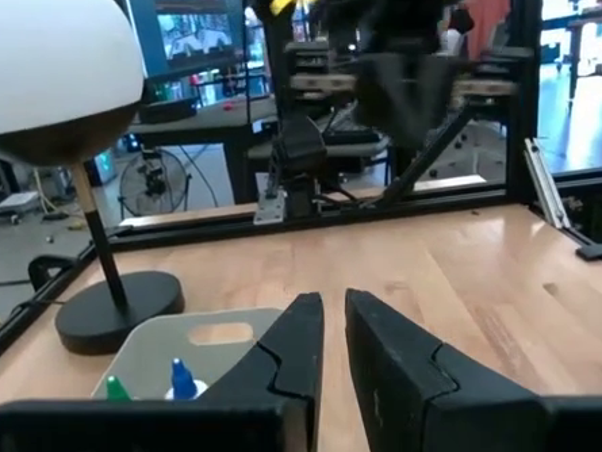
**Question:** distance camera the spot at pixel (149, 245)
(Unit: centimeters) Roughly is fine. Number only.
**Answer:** 77

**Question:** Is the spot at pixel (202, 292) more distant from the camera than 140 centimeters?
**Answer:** no

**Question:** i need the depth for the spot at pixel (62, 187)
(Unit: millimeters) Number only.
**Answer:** 4612

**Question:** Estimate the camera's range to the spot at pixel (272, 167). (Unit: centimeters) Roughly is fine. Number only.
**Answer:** 74

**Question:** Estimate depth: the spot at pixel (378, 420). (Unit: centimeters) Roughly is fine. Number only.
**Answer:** 8

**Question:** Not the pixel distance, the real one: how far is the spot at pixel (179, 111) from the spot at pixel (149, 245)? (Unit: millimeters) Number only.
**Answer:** 647

